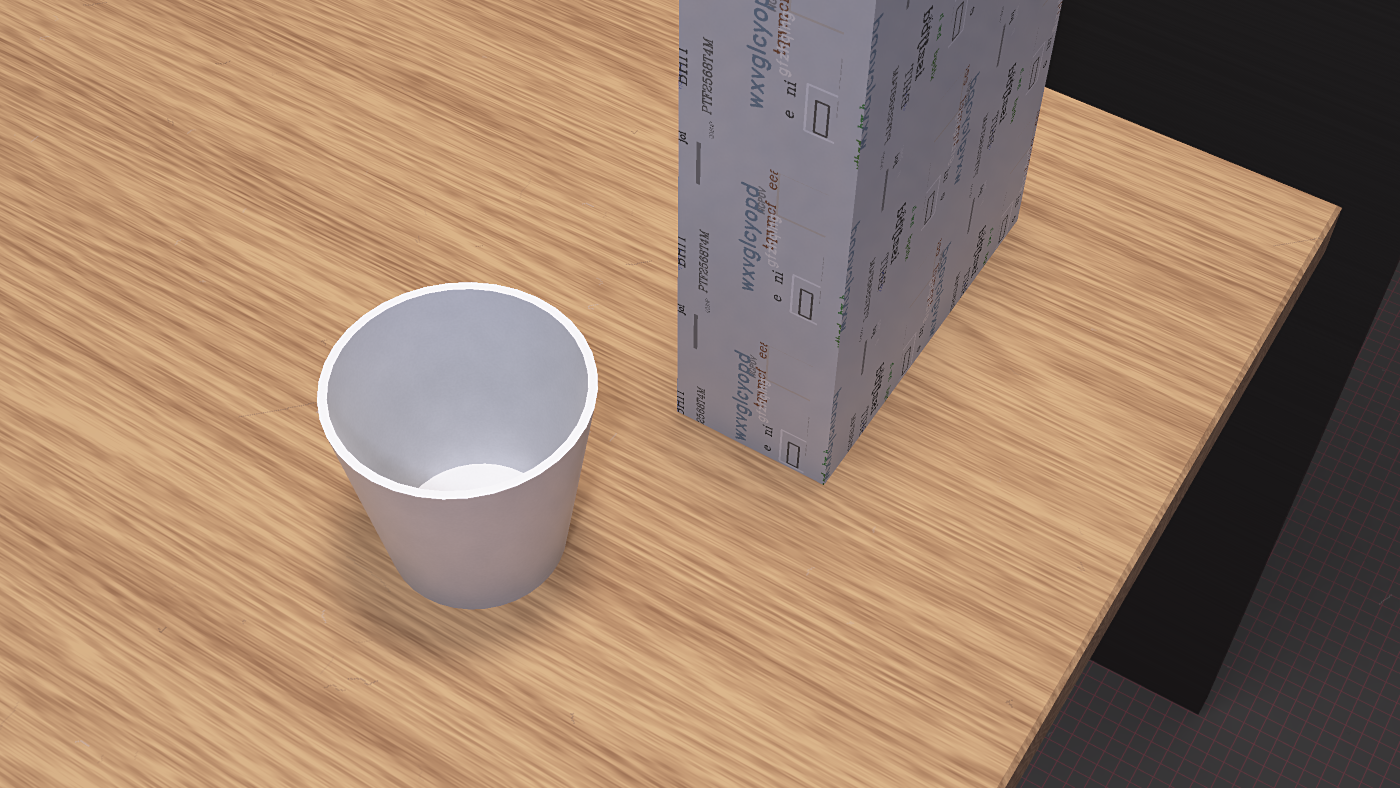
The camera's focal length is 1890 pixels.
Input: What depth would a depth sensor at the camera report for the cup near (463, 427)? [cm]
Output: I'd say 65.7 cm.
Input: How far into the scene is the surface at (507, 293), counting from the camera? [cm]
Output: Its depth is about 61.7 cm.
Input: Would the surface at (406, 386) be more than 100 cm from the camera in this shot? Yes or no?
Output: No.
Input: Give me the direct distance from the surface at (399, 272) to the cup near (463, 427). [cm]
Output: Best guess: 10.1 cm.
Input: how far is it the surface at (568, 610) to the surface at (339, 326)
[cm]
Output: ~15.6 cm
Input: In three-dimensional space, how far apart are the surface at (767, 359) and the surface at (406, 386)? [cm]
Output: My estimate is 12.2 cm.
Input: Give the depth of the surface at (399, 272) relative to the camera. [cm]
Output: Depth: 73.2 cm.
